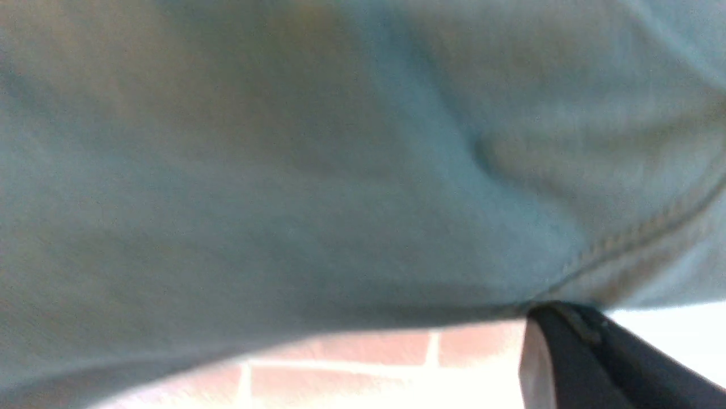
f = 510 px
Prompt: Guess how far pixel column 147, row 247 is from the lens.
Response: 11.2 cm

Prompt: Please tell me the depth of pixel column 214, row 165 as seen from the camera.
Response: 10.6 cm

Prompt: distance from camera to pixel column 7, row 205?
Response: 10.6 cm

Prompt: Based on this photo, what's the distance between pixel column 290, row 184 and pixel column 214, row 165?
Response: 1.6 cm

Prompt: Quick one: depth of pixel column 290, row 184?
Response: 11.0 cm

